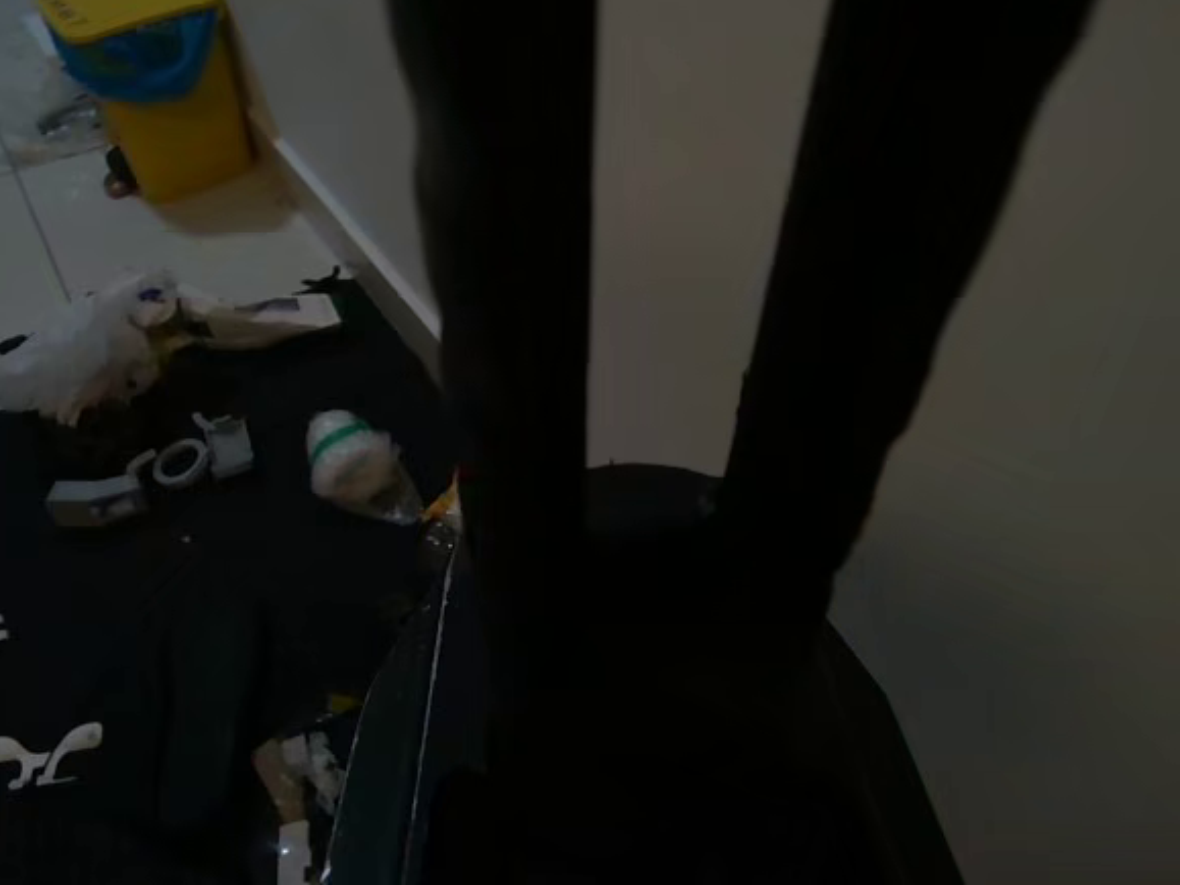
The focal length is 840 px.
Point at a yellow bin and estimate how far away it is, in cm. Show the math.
Position in the image: (100, 27)
Edges: (99, 96), (228, 44)
Size in the image = √((228 − 99)² + (96 − 44)²) = 139 px
Actual size ≈ 17.1 cm
Depth = focal length × actual size ÷ size in the image = 840 × 17.1 ÷ 139 = 103.3 cm
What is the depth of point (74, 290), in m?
1.03
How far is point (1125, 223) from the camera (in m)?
0.28
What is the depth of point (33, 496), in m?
0.82
